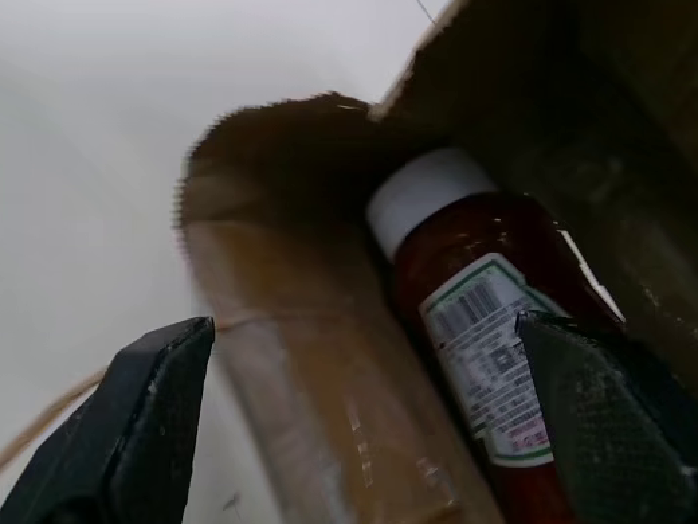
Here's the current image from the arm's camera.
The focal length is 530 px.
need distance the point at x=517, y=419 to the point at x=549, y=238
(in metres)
0.050 m.
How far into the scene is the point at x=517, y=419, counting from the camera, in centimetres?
13.3 cm.
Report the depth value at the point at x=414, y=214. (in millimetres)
156 mm.
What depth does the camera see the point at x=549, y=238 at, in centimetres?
15.0 cm.
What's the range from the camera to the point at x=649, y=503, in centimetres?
6.4 cm.
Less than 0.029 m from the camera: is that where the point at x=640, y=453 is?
No.
